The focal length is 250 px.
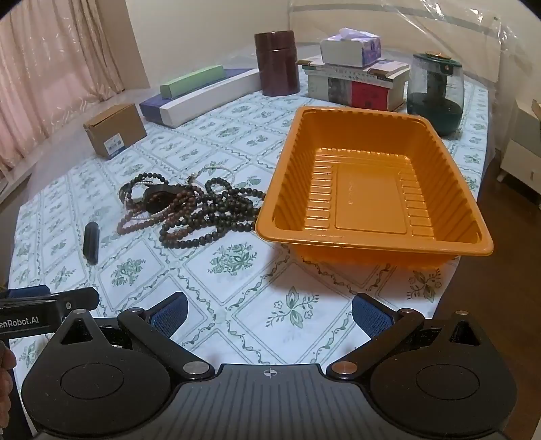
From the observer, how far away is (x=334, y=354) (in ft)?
0.588

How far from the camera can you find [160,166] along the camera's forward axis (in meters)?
0.430

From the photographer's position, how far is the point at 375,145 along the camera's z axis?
34.9 centimetres

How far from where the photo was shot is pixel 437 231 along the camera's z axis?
0.236m

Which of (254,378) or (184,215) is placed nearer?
(254,378)

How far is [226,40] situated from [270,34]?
112.0cm

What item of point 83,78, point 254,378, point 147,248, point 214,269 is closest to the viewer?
point 254,378

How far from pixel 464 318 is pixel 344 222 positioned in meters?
0.213

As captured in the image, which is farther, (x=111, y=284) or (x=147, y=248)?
(x=147, y=248)

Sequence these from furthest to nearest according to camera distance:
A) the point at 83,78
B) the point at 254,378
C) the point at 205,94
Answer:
the point at 83,78, the point at 205,94, the point at 254,378

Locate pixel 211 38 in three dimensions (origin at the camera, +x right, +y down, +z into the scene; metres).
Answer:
(-0.368, -1.218, 1.204)

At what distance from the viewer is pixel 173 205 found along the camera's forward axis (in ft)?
1.047

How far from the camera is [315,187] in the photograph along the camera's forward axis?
0.316 meters

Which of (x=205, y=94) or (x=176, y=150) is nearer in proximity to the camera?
(x=176, y=150)

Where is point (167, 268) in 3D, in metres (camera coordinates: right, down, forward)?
(-0.112, 0.038, 0.259)

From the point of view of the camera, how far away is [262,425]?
37mm

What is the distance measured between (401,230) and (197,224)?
0.780 ft

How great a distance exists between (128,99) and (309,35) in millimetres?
1366

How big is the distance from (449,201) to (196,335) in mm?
285

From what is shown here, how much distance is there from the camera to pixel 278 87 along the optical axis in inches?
23.35

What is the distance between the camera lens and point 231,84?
1.973ft

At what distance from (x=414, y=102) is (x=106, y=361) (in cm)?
54.0

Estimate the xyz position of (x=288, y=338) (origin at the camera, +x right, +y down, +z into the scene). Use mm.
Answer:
(15, 86, 195)
